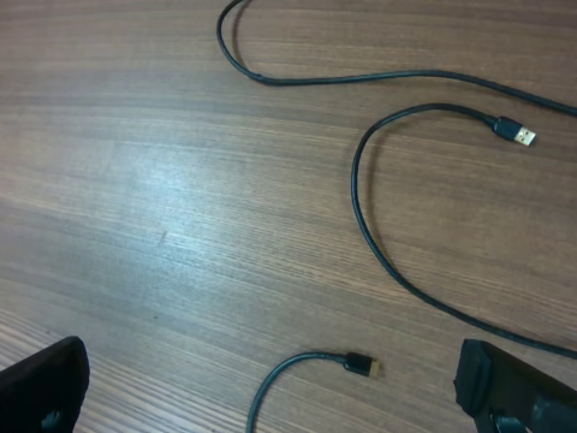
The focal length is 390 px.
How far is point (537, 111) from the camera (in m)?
0.34
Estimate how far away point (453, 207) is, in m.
0.33
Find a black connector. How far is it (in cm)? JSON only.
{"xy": [507, 128], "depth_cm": 33.2}
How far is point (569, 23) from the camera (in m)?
0.35
